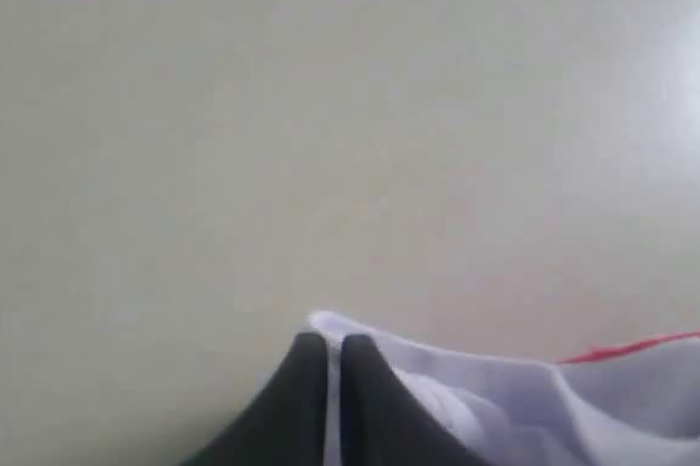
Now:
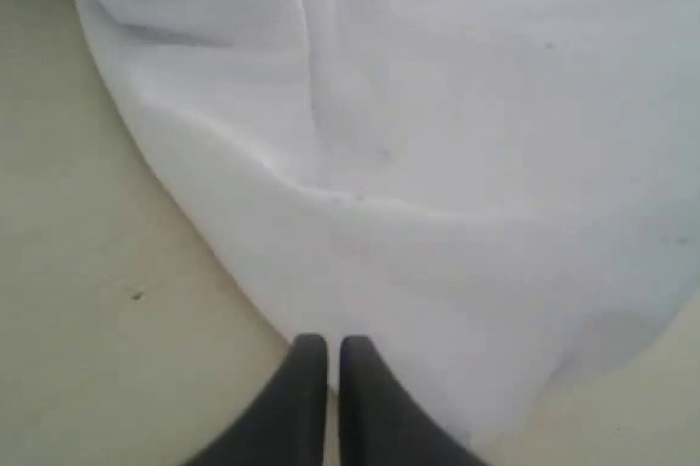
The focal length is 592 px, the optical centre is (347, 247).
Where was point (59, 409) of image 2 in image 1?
out of view
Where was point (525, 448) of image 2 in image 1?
out of view
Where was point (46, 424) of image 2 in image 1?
out of view
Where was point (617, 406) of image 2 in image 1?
out of view
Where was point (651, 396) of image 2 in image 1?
out of view
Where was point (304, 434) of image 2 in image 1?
on the gripper
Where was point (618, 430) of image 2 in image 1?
out of view
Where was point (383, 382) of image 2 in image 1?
on the gripper
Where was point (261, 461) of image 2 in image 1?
on the gripper
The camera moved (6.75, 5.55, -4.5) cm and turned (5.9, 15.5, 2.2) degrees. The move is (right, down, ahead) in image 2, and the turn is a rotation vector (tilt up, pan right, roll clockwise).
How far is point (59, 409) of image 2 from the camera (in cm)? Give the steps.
Match in image 1: out of view, so can't triangulate
Estimated depth ≈ 18.2 cm
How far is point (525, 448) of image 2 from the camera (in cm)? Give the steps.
Match in image 1: out of view, so can't triangulate
Estimated depth ≈ 27.6 cm
